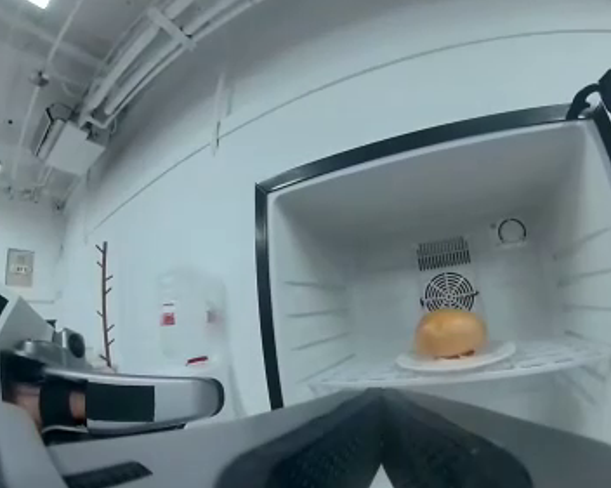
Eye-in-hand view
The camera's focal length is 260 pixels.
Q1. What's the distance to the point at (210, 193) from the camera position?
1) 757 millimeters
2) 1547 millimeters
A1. 2)

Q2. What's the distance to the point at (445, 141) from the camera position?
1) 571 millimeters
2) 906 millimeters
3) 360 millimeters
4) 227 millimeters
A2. 4)

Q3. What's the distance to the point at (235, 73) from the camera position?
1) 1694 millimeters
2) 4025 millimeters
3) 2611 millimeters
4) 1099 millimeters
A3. 1)

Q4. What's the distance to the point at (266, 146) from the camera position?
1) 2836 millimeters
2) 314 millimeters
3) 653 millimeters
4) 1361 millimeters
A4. 4)

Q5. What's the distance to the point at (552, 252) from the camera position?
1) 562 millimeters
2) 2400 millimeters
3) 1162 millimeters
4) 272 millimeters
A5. 4)

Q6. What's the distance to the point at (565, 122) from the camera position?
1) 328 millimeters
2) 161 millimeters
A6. 2)

